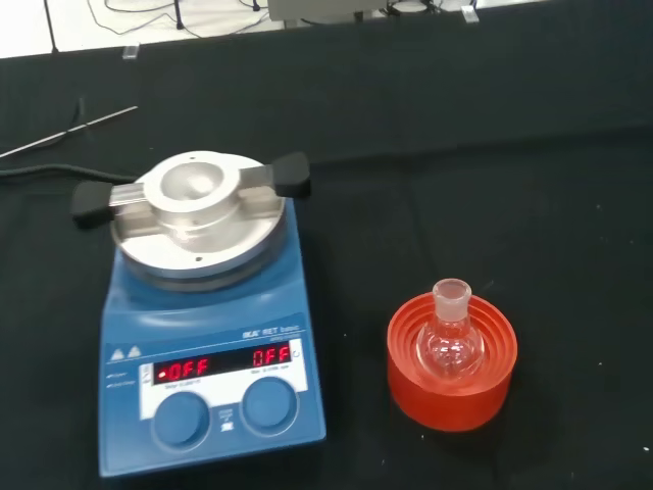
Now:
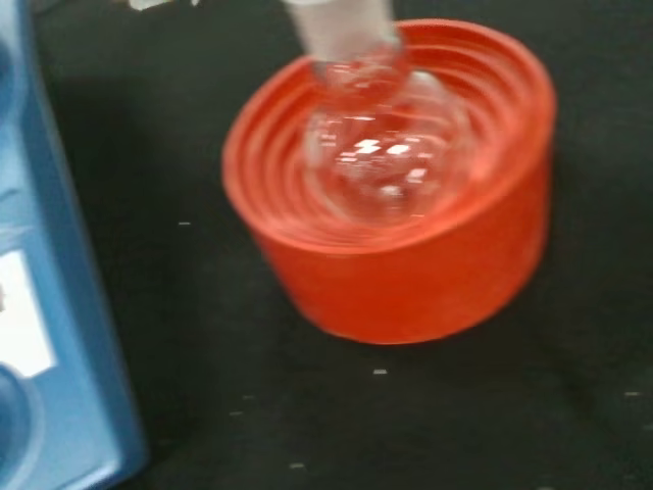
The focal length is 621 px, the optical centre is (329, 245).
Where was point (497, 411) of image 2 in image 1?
[462, 463]
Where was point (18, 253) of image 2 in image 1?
[300, 340]
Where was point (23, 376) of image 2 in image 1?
[296, 390]
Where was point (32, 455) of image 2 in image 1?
[292, 420]
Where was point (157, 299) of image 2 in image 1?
[329, 368]
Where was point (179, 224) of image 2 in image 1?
[343, 335]
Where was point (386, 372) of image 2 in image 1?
[425, 437]
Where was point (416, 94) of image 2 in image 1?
[469, 335]
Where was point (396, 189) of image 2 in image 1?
[451, 368]
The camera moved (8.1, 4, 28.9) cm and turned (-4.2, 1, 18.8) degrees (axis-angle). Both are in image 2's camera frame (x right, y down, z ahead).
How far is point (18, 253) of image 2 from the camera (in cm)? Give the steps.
Same point in image 1: (300, 340)
Lens distortion: small
With the camera's turn undone = (300, 340) rotated by (4.2, -1, -18.8) degrees = (314, 301)
Shift in x = 314 - 18 = 296 px
Pixels from centre = 314 - 329 = -15 px
Depth = (focal length · move right - pixels from centre · move ahead) / shift = (621 · 8.1 - (-15) · 28.9) / 296 = (5030.1 - (-433.5)) / 296 = 5463.6 / 296 = 18.5 cm
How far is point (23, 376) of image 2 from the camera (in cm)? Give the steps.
Same point in image 1: (296, 390)
Lens distortion: small
With the camera's turn undone = (296, 390) rotated by (4.2, -1, -18.8) degrees = (326, 348)
Shift in x = 326 - 23 = 303 px
Pixels from centre = 326 - 329 = -3 px
Depth = (focal length · move right - pixels from centre · move ahead) / shift = (621 · 8.1 - (-3) · 28.9) / 303 = (5030.1 - (-86.7)) / 303 = 5116.8 / 303 = 16.9 cm
